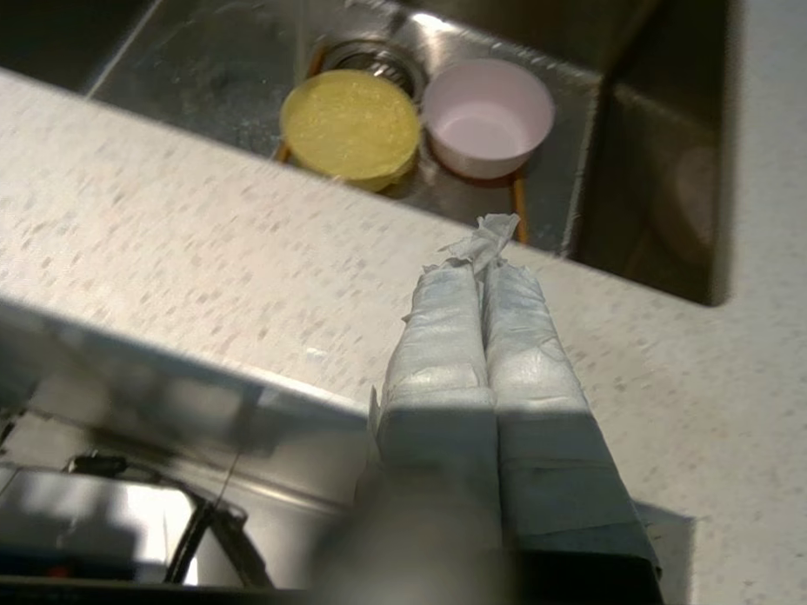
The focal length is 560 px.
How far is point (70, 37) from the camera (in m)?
0.48
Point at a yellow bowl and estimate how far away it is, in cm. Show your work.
Pixel: (350, 127)
Endpoints: (284, 102), (416, 148)
Span in pixels = √((416 - 284)² + (148 - 102)²) = 140 px
Real span ≈ 12.4 cm
Distance from the camera = focal length × real span / span in pixels = 560 × 12.4 / 140 = 49.6 cm
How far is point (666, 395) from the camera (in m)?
0.25
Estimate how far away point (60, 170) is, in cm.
24.1
